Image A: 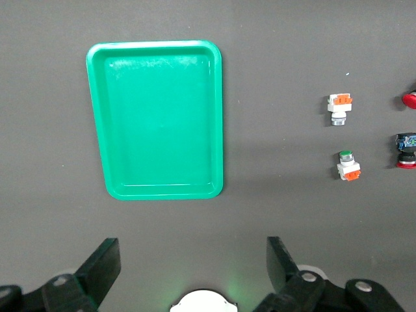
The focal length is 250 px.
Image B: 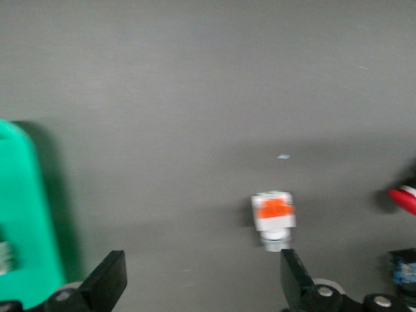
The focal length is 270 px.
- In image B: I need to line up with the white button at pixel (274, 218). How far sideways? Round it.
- 7 cm right
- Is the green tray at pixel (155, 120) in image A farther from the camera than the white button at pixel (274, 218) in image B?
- yes
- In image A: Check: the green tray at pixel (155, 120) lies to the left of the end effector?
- yes
